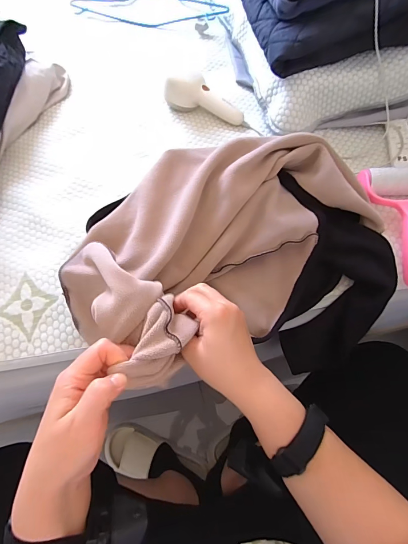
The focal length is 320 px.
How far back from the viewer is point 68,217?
0.513 m

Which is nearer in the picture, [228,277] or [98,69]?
[228,277]

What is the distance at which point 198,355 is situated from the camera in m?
0.313

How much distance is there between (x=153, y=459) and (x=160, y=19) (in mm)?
1039

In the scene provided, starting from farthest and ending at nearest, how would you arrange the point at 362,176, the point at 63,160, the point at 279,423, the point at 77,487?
the point at 63,160, the point at 362,176, the point at 279,423, the point at 77,487

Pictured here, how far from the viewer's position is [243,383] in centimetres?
30.4

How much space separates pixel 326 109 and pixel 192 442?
1333 millimetres

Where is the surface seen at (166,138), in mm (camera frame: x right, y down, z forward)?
(-72, -246, 605)

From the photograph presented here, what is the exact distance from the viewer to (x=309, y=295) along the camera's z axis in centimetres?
45.3

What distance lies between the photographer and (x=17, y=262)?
0.477m

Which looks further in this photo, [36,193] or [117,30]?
[117,30]

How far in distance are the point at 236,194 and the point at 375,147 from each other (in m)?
0.326

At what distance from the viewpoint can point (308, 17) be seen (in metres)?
0.531

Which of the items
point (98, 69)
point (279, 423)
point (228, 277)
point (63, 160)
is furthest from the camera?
point (98, 69)

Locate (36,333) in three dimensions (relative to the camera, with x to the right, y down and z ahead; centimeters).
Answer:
(-23.0, 8.5, 43.3)

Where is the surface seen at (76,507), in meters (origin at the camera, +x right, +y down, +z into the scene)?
(-0.107, 0.198, 0.259)

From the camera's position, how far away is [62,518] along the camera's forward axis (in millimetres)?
247

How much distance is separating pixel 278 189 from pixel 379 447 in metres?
0.446

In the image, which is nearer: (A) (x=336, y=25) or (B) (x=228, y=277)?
(B) (x=228, y=277)

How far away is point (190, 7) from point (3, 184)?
2.083ft

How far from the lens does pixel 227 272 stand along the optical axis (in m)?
0.450

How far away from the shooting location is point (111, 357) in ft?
0.895

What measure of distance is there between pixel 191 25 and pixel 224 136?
1.171 ft
